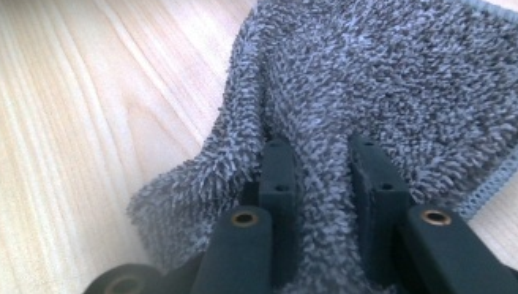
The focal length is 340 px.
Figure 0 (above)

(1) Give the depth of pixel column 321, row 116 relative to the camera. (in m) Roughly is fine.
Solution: Looks like 0.10 m.
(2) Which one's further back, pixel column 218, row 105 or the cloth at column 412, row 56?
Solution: That would be pixel column 218, row 105.
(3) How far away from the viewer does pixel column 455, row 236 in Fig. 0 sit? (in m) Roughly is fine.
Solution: 0.06 m from the camera.
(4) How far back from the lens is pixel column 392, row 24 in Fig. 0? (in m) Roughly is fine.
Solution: 0.12 m.
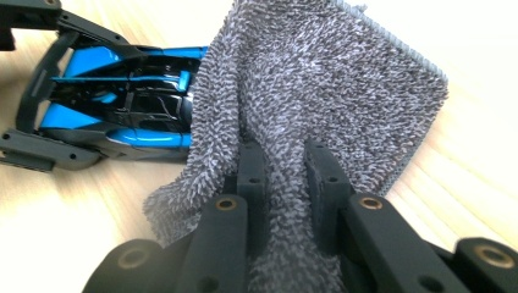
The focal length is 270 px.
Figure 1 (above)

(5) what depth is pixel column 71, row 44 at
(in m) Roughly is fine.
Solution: Maybe 0.15 m.
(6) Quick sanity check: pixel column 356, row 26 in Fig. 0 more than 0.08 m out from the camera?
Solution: Yes
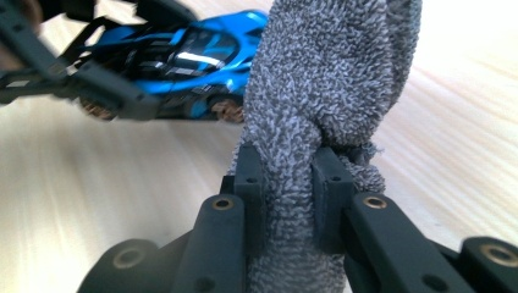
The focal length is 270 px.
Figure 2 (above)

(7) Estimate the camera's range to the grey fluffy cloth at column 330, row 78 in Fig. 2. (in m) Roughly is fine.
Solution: The grey fluffy cloth at column 330, row 78 in Fig. 2 sits about 0.09 m away.
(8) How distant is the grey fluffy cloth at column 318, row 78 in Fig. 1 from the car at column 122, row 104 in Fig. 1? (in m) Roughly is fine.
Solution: approx 0.10 m
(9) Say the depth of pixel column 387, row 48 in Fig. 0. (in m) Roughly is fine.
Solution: Close to 0.12 m.
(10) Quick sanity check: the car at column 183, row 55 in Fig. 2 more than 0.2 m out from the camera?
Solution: No
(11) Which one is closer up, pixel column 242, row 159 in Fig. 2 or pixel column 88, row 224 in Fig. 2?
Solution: Pixel column 242, row 159 in Fig. 2, by the look of it.
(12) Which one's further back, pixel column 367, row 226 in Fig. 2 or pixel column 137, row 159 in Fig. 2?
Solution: The more distant is pixel column 137, row 159 in Fig. 2.
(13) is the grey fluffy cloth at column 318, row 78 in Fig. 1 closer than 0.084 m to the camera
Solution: No
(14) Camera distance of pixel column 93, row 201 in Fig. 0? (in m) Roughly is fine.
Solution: Its depth is about 0.13 m.
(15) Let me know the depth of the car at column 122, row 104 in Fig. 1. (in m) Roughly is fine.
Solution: That's 0.13 m.
